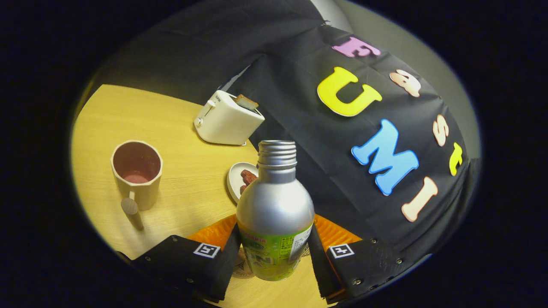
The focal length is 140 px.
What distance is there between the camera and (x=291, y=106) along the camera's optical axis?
65.2cm

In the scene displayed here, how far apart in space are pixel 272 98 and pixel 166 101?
0.534 meters

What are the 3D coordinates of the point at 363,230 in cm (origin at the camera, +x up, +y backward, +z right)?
(-39.0, -49.7, 41.4)

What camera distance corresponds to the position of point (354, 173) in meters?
0.545

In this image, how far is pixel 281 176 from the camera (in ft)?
0.305

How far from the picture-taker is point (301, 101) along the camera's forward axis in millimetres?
635

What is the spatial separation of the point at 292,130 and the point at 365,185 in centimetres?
44.8

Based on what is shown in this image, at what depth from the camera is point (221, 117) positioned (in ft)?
1.202

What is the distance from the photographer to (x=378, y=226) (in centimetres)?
46.7

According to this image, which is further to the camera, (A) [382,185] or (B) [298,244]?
(A) [382,185]

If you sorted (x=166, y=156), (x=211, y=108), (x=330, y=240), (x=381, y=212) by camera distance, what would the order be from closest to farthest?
(x=330, y=240) < (x=166, y=156) < (x=211, y=108) < (x=381, y=212)

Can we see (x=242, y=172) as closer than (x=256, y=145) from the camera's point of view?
Yes

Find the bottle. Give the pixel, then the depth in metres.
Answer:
[275,213], 0.084 metres

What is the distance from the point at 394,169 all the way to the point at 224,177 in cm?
68.8

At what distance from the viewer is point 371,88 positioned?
1.674ft

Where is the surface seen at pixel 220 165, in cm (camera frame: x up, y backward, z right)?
(-1.8, -37.0, -16.0)

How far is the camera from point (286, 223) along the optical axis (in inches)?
3.28

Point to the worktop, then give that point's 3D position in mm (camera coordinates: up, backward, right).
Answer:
(188, 180), at (-50, -252, -190)

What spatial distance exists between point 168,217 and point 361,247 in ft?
0.845
